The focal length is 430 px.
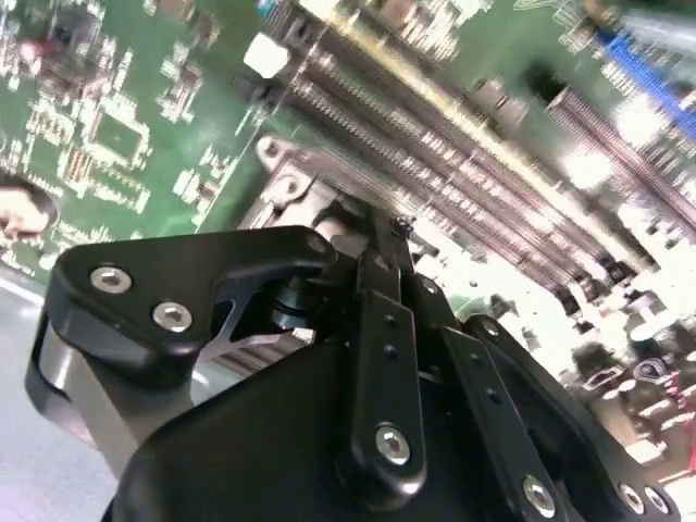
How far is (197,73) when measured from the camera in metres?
0.133

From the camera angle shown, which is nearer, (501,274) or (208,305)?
(208,305)

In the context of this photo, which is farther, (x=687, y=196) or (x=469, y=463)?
(x=687, y=196)

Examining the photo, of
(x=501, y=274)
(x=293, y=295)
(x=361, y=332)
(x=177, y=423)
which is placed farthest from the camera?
(x=501, y=274)

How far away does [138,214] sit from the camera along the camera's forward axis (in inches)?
6.54

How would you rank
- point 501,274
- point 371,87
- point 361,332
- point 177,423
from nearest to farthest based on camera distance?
1. point 177,423
2. point 361,332
3. point 371,87
4. point 501,274

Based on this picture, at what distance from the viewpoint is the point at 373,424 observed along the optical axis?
6.4 cm

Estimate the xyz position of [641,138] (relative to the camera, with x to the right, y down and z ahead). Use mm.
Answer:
(93, -38, 135)

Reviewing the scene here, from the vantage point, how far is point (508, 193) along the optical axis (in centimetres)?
14.6

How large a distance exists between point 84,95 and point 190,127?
0.031 metres

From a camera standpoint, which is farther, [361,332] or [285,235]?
[285,235]

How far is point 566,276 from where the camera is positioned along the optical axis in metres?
0.163

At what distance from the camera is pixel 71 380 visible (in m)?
0.072

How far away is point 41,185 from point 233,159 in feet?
0.255

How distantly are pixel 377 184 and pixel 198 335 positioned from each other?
0.094m

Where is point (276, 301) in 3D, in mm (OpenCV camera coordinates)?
(-17, 11, 107)

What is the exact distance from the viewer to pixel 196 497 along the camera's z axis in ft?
0.170

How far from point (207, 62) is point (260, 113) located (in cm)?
2.1

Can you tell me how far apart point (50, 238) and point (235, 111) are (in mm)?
102

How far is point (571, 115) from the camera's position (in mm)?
123

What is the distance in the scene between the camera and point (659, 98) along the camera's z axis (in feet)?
0.405

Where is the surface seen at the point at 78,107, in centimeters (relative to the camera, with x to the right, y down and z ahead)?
(-9.0, -5.1, 14.3)
